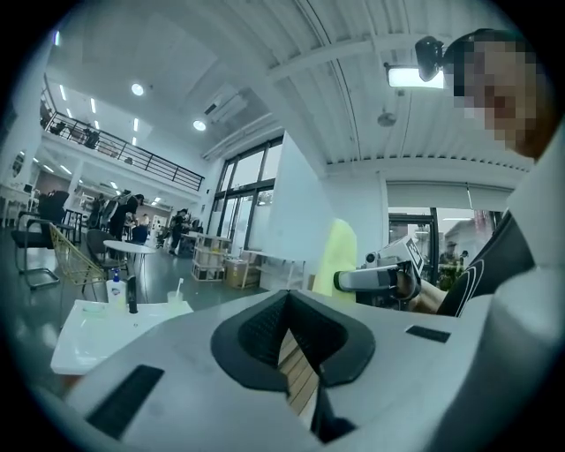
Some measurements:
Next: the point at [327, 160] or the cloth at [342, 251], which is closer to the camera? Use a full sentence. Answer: For the point at [327, 160] versus the cloth at [342, 251], closer to the camera is the cloth at [342, 251].
